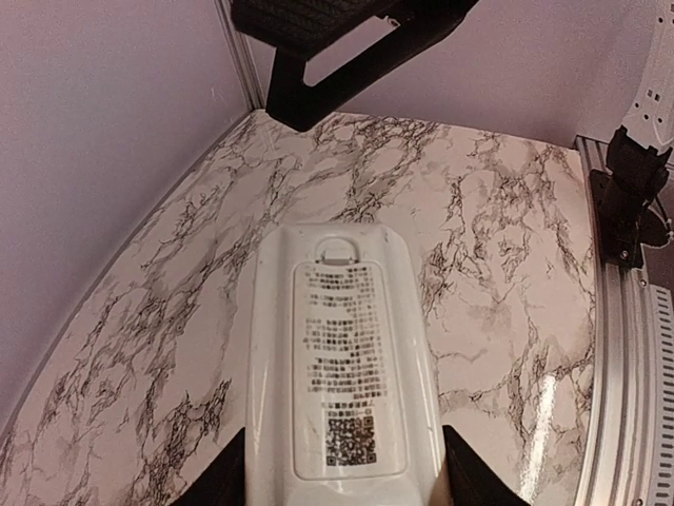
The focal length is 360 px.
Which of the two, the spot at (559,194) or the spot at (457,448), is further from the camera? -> The spot at (559,194).
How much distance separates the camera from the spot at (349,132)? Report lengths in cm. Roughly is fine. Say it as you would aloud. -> Sixty-five centimetres.
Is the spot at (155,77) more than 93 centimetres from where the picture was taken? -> No.
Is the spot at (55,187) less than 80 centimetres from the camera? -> Yes.
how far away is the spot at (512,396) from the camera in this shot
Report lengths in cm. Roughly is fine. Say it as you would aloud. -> Thirty-one centimetres.
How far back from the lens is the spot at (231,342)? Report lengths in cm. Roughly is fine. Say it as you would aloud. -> Forty centimetres.
